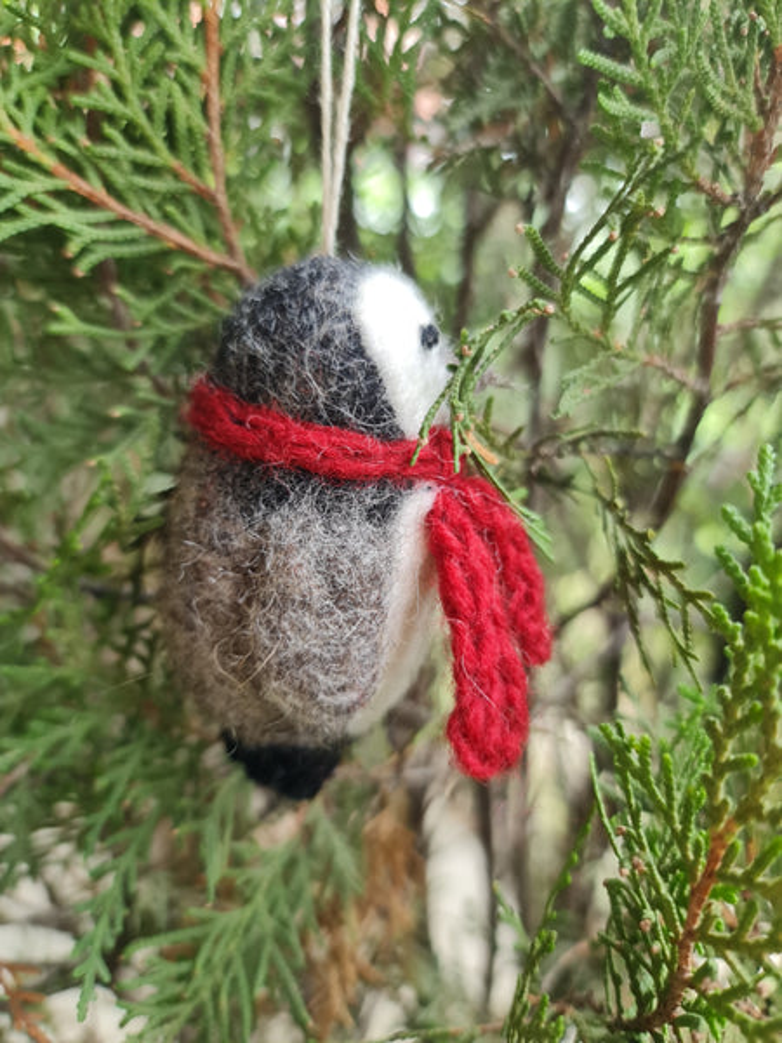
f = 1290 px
**Question:** How wide does the hand have to open to take the brown twig at column 685, row 939? (Unit: inches)
**Answer:** Approximately 0.1 inches.

**Question:** Range to the red knitted scarf? (Unit: inches)
**Answer:** Approximately 8.4 inches.

**Question:** Could you tell me whether the felted penguin ornament would fit into a gap 4 inches wide?
**Answer:** Yes.

**Question:** Compute the norm of the vector from the brown twig at column 685, row 939 to the felted penguin ornament at column 341, row 534. (Unit: inches)
**Answer:** Approximately 3.3 inches.

